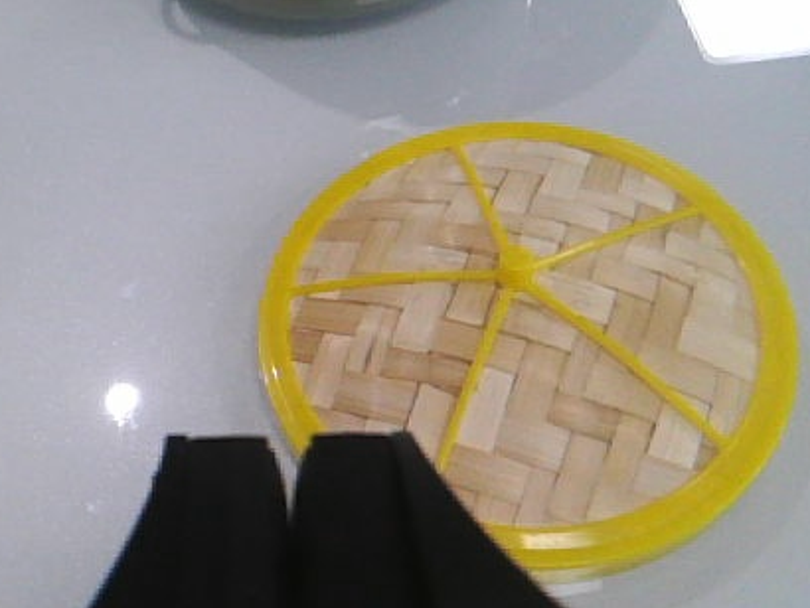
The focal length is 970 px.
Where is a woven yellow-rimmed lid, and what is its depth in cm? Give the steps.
Position in the image: (538, 299)
Opposite edges: (305, 213), (770, 453)
Size in the image = sqrt((770 - 305)^2 + (453 - 213)^2) = 523 px
Physical size: about 21.6 cm
Depth = focal length * physical size / size in the image = 970 * 21.6 / 523 = 40.1 cm
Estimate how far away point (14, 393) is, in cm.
44.6
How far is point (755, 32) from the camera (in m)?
0.525
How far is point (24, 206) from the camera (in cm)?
51.6
